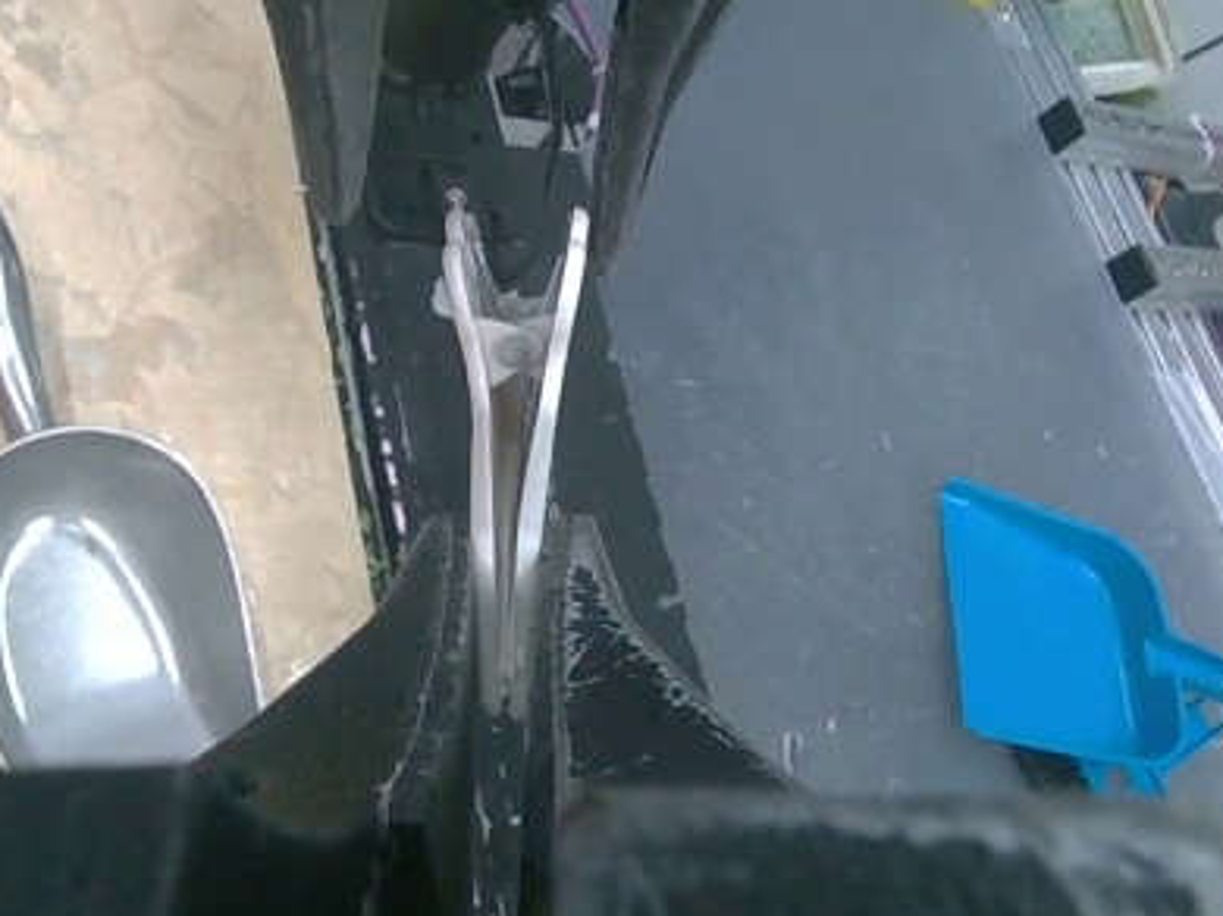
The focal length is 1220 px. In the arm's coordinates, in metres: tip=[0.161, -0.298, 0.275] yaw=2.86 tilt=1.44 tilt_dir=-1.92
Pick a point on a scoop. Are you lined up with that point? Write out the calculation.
Scoop: at (83, 575)
Going straight down, the gripper lands at: (105, 887)
Gap right in the image ~ -0.026 m
Gap up in the image ~ 0.085 m
Image right, in the arm's axes = (cos(yaw), sin(yaw)) = (cos(2.86), sin(2.86)) = (-0.961, 0.278)
Image up, in the arm's axes = (-sin(yaw), cos(yaw)) = (-0.278, -0.961)
Move = gap right * image right + gap up * image up = -0.026 * (-0.961, 0.278) + 0.085 * (-0.278, -0.961) = (0.001, -0.089) m
Target = tip + move = (0.161, -0.298) + (0.001, -0.089) = (0.162, -0.387) m
Distance to move = sqrt(0.001**2 + (-0.089)**2) = 0.089 m
Lined up (within 0.02 m)? 0.089 >= 0.02, so no
